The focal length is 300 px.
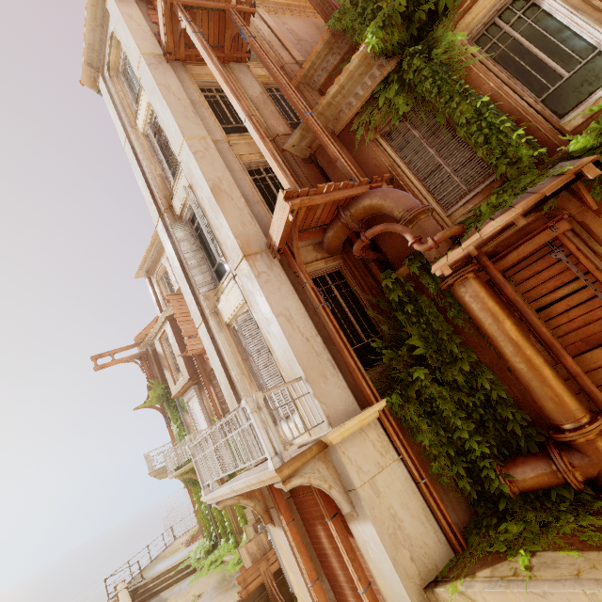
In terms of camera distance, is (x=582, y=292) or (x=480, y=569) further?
(x=582, y=292)

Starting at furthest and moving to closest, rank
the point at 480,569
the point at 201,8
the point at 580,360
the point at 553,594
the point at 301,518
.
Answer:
the point at 201,8, the point at 301,518, the point at 580,360, the point at 480,569, the point at 553,594

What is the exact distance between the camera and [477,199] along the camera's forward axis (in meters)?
6.09

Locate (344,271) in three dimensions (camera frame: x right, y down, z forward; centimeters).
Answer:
(111, -75, 766)

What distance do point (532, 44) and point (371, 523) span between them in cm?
892

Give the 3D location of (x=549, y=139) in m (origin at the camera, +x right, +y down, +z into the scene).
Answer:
(4.29, -2.78, 5.19)

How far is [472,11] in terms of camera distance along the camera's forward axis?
5906 mm

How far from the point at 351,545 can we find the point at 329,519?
21.3 inches

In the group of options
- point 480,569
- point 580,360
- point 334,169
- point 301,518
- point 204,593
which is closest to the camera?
point 480,569

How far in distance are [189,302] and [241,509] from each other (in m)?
11.3

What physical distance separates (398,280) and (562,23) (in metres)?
5.31

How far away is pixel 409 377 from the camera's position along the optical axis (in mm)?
5781

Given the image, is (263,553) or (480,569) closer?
(480,569)

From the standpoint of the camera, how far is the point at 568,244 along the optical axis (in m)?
5.04

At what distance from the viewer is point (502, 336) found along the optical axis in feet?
16.0

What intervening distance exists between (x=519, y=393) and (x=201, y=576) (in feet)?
53.4

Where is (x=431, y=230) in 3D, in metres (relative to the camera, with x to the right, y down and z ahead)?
(2.39, -1.29, 5.52)

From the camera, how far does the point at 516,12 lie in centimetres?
576

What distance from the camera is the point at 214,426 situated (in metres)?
5.70

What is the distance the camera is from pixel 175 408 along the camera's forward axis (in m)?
18.6

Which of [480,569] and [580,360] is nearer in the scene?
[480,569]

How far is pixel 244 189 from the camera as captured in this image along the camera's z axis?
7.57 metres

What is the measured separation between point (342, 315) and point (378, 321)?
2.82 feet
